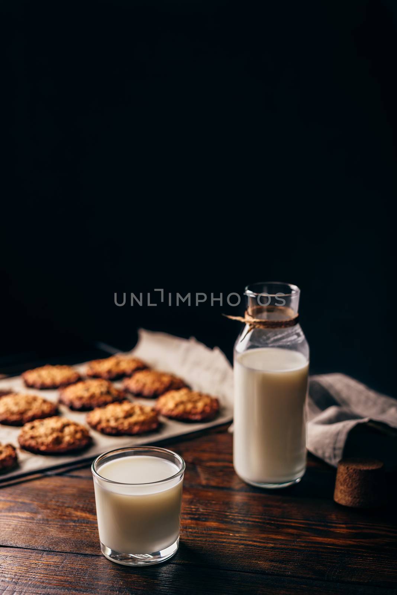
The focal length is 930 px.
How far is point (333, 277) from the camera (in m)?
1.251
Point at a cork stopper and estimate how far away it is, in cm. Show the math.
Pixel: (360, 483)
Opposite edges: (333, 498), (383, 469)
Size in pixels = sqrt((383 - 333)^2 + (498 - 469)^2) = 58 px
Actual size: about 5.4 cm
Depth = focal length * actual size / size in pixels = 930 * 5.4 / 58 = 86.6 cm
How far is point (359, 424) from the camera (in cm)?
95.9
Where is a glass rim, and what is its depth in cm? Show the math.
Pixel: (137, 449)
Opposite edges: (91, 465), (185, 464)
Size in pixels = sqrt((185 - 91)^2 + (465 - 464)^2) = 94 px
Actual size: about 8.4 cm
Depth = focal length * actual size / size in pixels = 930 * 8.4 / 94 = 83.1 cm
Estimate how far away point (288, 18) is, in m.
1.209
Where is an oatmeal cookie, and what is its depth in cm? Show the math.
Pixel: (53, 436)
Opposite edges: (18, 437), (90, 436)
Size in pixels = sqrt((90 - 18)^2 + (437 - 436)^2) = 72 px
Actual size: about 7.8 cm
Depth = focal length * actual size / size in pixels = 930 * 7.8 / 72 = 100.8 cm
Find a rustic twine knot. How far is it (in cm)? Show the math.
Pixel: (268, 321)
Opposite edges: (223, 315), (298, 317)
Size in pixels = sqrt((298 - 223)^2 + (317 - 315)^2) = 75 px
Actual size: about 7.3 cm
Depth = focal length * actual size / size in pixels = 930 * 7.3 / 75 = 90.5 cm
